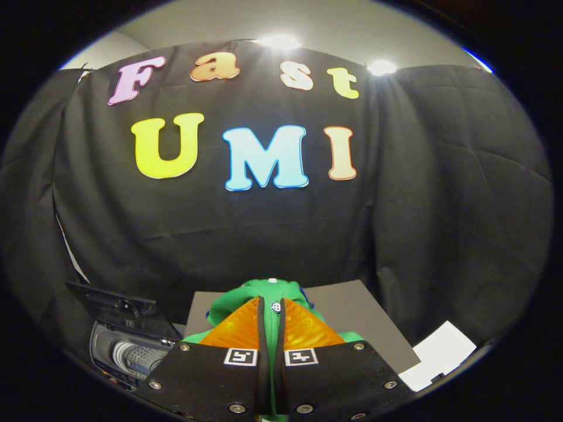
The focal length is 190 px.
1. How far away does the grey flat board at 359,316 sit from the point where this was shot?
30.0 centimetres from the camera.
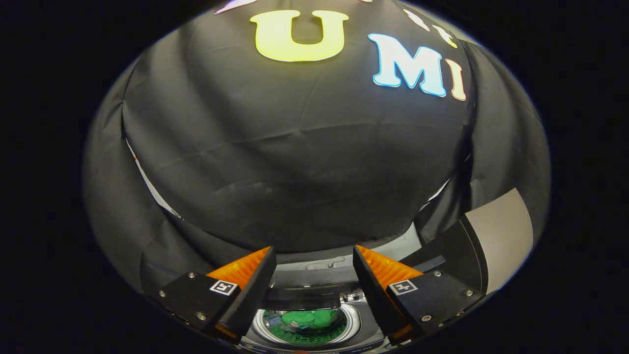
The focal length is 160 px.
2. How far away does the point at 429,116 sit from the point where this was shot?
52.3 centimetres from the camera.
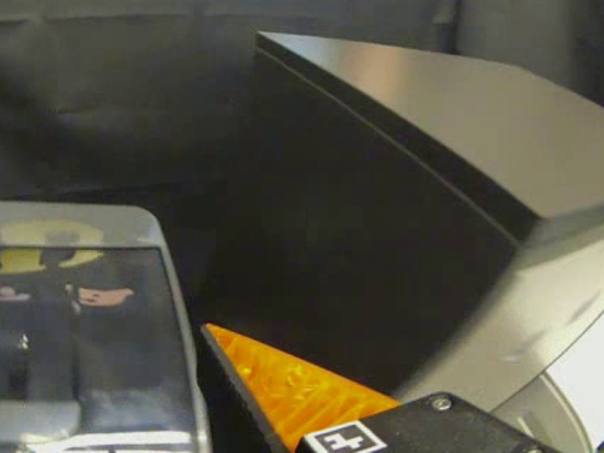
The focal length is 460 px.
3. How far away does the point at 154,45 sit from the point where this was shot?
75.5 centimetres from the camera.
